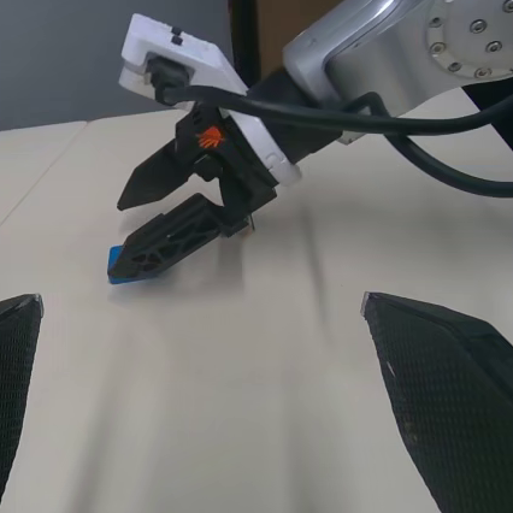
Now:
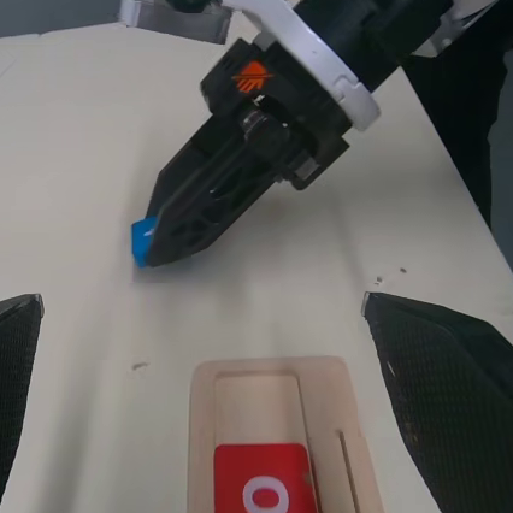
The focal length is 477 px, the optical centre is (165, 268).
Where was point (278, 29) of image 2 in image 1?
moved
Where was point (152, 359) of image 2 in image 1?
out of view
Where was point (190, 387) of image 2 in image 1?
out of view
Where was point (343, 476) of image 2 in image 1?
out of view
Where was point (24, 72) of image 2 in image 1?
[70, 172]
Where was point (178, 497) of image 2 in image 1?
out of view
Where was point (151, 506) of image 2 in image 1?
out of view
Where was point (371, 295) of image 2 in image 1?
on the gripper
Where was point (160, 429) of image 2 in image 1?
out of view
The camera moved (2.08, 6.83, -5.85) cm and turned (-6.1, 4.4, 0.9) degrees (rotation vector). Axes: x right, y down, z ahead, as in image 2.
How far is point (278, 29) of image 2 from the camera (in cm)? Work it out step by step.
In image 1: it moved, so can't triangulate
Depth ≈ 17.0 cm
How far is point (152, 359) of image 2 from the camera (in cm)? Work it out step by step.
In image 1: out of view, so can't triangulate
Depth ≈ 20.7 cm
